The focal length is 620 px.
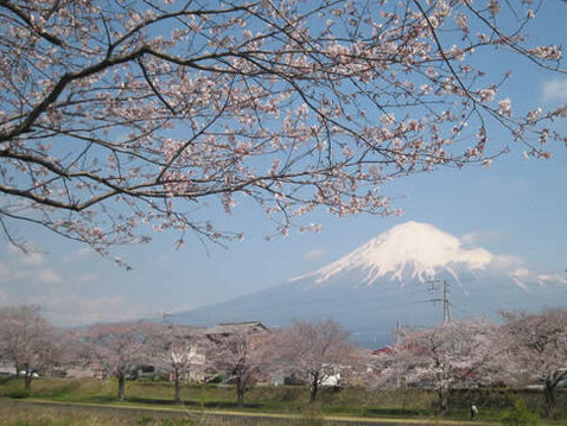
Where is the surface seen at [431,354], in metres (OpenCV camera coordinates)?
(10.17, 9.71, 42.34)

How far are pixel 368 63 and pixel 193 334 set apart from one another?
54303 millimetres

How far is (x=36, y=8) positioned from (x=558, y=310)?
4054 centimetres

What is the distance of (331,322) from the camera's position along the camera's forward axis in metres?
50.6

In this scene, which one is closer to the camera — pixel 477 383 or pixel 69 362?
pixel 477 383

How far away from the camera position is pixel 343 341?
48.9 meters

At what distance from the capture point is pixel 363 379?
46843 millimetres

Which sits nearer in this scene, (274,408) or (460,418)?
(460,418)

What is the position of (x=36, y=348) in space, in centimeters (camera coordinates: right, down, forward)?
(-2409, 1321, 6186)

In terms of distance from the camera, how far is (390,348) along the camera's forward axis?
151 feet

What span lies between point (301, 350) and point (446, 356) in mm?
11737

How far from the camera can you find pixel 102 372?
59926 mm

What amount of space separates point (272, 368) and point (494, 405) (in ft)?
58.3

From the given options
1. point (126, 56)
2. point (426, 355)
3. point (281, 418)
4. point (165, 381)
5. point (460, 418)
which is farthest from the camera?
point (165, 381)

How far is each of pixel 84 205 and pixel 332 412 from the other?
36948 mm

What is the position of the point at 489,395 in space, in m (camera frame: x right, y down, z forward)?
(13.33, 11.83, 39.70)

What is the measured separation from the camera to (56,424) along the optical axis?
16.3 meters

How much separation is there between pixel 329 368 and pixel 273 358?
4.56m

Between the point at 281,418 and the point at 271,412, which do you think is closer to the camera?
the point at 281,418

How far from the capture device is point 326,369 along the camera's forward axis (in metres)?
48.0

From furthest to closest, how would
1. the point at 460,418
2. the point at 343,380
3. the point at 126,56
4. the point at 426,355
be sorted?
the point at 343,380
the point at 426,355
the point at 460,418
the point at 126,56

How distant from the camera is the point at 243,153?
7.62m

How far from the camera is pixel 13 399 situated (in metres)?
43.3
